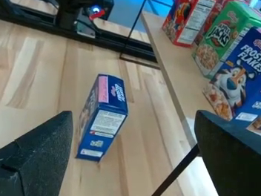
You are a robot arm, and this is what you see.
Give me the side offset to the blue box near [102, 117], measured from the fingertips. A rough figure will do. Left 3 centimeters.
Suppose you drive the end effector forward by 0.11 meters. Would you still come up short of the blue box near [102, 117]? Yes.
